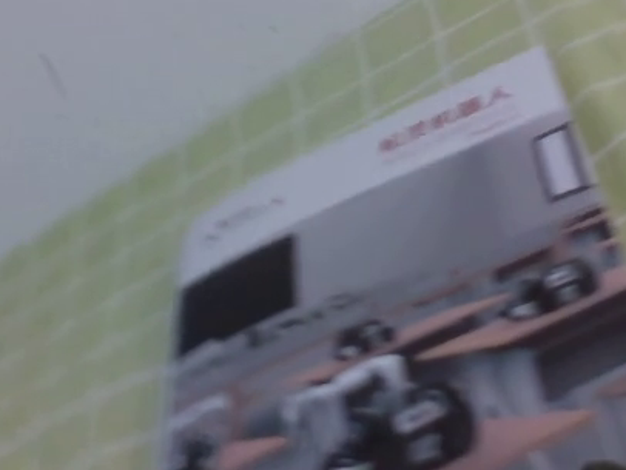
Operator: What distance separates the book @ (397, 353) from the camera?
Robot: Estimated at 37.3cm.
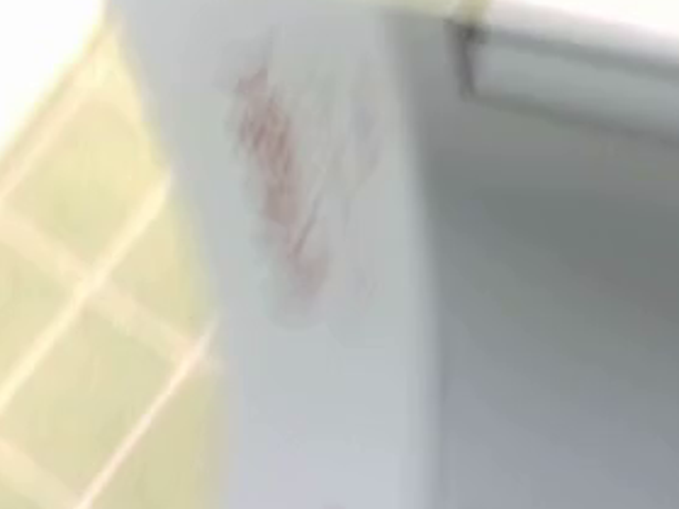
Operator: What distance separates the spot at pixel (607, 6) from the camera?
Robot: Estimated at 41.8cm.
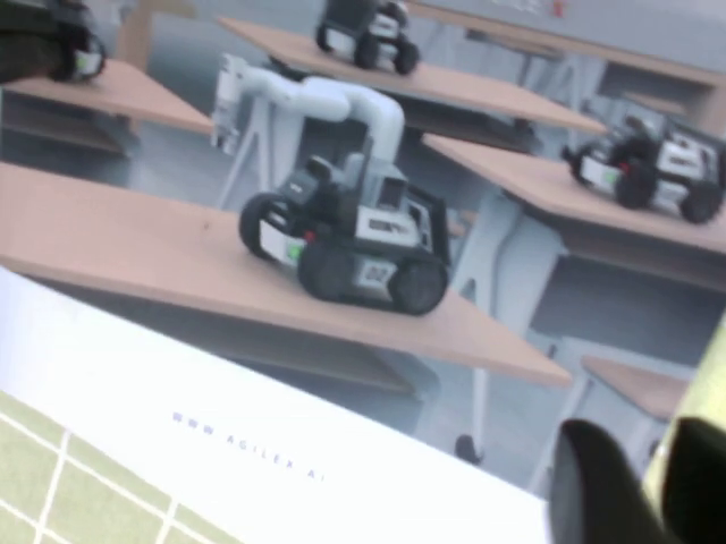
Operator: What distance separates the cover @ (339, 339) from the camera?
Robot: Estimated at 21.0cm.
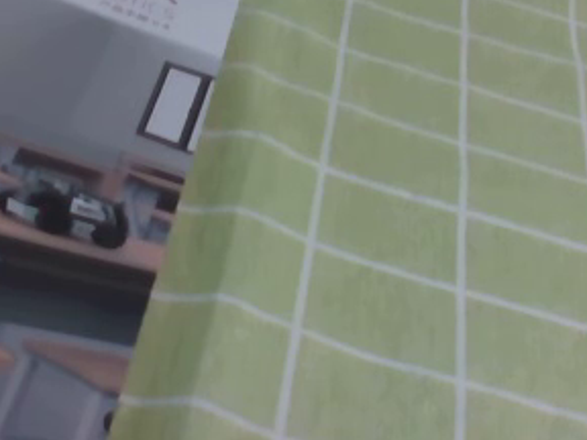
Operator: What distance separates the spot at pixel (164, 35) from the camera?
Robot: Estimated at 42.0cm.
